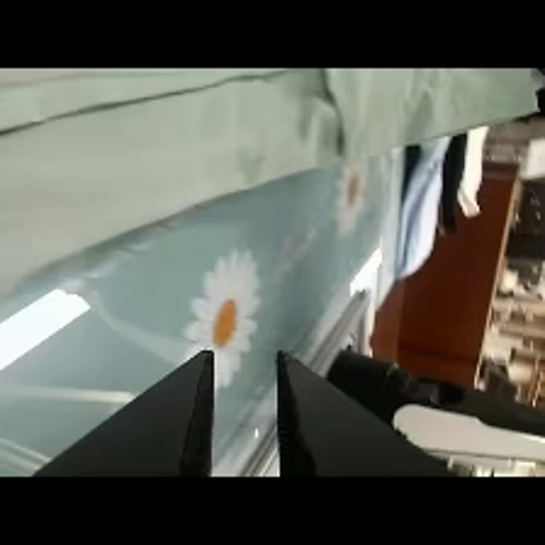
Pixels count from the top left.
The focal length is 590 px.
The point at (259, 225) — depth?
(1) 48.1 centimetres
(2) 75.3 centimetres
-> (1) 48.1 centimetres
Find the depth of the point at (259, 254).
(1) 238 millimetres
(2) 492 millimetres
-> (2) 492 millimetres
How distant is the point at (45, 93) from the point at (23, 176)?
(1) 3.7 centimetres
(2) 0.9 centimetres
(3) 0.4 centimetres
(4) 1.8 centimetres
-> (1) 3.7 centimetres
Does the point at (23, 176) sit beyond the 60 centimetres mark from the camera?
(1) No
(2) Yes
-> (1) No
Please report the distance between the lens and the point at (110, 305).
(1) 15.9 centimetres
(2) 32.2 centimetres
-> (2) 32.2 centimetres
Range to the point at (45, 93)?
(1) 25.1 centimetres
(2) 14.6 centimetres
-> (1) 25.1 centimetres
